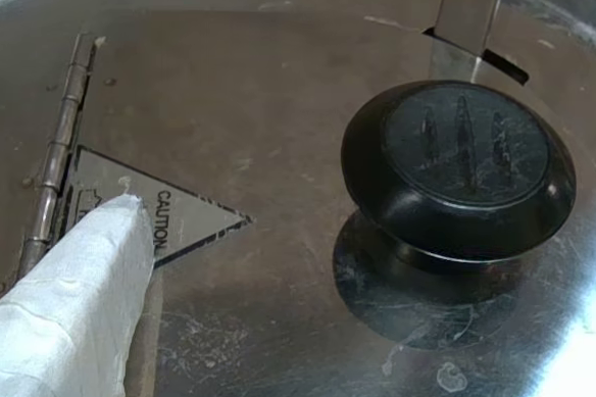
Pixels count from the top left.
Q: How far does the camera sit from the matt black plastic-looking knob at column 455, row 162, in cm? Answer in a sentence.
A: The range from the camera to the matt black plastic-looking knob at column 455, row 162 is 12.9 cm.
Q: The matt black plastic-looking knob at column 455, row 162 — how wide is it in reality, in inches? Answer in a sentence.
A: The matt black plastic-looking knob at column 455, row 162 measures 1.8 in across.
